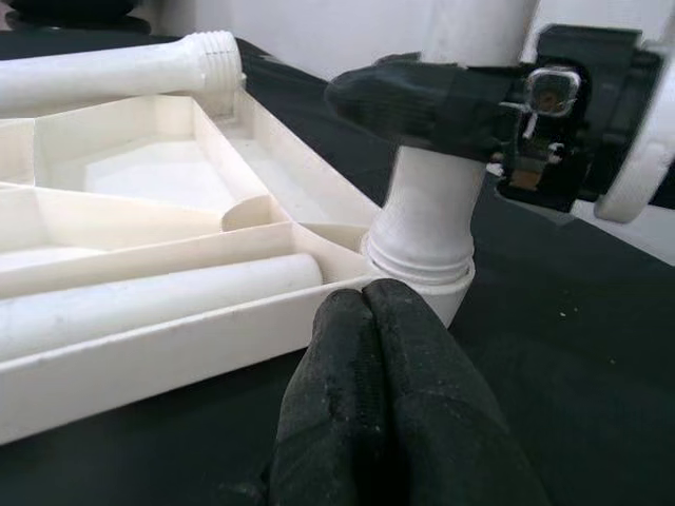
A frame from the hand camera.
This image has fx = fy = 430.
| distance from camera to the spot at pixel x=263, y=347 | 18 cm |
| distance from camera to the spot at pixel x=392, y=392 | 6 cm |
| distance from camera to the spot at pixel x=396, y=337 | 7 cm |
